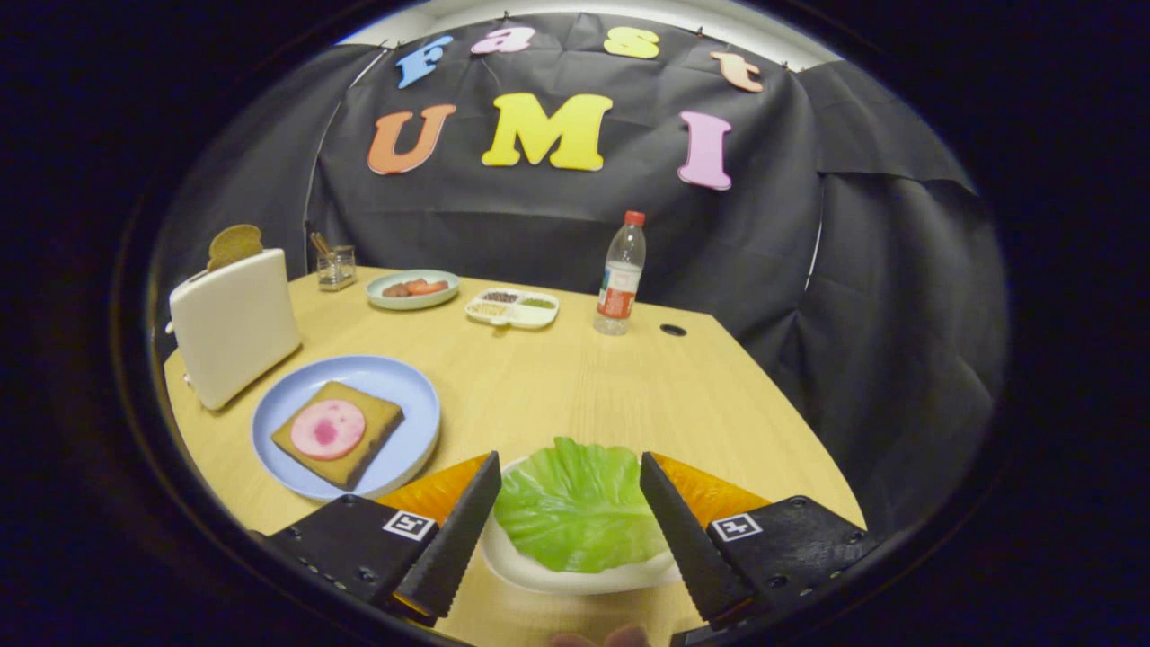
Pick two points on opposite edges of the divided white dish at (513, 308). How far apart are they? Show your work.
Real size ≈ 17.0 cm
Edge pixels: (468, 304), (557, 312)
Apparent size = √((557 − 468)² + (312 − 304)²) = 89 px
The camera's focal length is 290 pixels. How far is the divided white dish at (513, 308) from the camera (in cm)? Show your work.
Distance = focal length × real size ÷ apparent size = 290 × 17.0 ÷ 89 = 55.4 cm
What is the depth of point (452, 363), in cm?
34.3
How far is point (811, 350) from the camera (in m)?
0.66
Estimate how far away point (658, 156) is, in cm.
65.8
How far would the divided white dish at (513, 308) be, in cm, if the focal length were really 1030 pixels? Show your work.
Distance = focal length × real size ÷ apparent size = 1030 × 17.0 ÷ 89 = 196.7 cm
